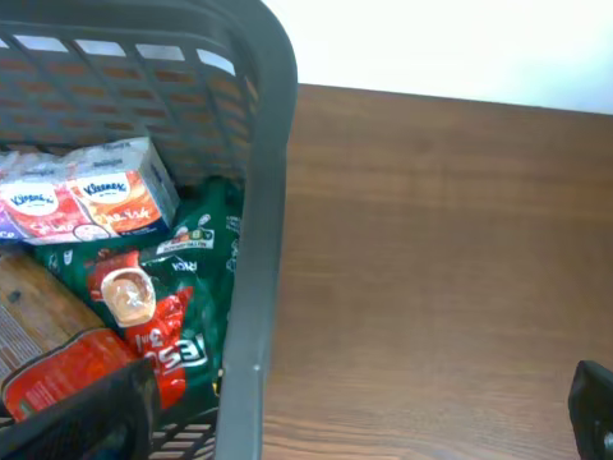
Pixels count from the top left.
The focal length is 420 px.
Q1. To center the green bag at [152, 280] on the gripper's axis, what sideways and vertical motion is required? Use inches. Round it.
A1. left 7; down 4

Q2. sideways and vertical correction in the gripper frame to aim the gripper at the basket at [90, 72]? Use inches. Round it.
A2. left 7; up 2

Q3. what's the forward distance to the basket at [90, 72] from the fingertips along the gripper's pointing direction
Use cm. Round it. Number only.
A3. 23

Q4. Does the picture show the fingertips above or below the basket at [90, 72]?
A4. below

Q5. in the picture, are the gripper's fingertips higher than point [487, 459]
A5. yes

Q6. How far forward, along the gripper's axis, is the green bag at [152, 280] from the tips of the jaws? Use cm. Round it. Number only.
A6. 21

